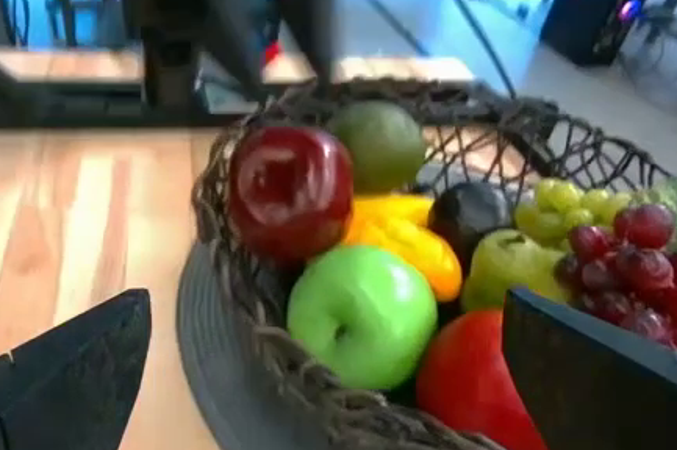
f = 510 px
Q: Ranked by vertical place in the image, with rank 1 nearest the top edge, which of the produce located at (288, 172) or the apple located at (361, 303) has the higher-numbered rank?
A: the apple
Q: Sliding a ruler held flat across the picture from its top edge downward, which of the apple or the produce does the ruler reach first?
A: the produce
